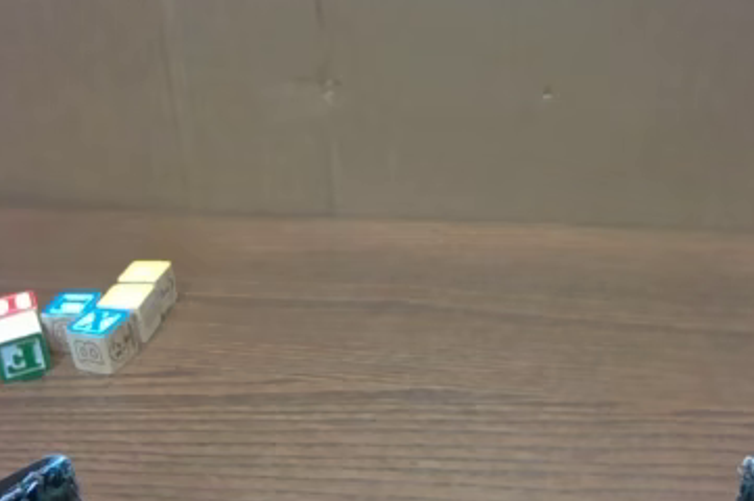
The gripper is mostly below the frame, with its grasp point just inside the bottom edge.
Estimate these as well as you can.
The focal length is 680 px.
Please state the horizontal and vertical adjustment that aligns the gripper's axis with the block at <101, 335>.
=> Left 19.0 cm; down 15.3 cm
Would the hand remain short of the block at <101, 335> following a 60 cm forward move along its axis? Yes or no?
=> No
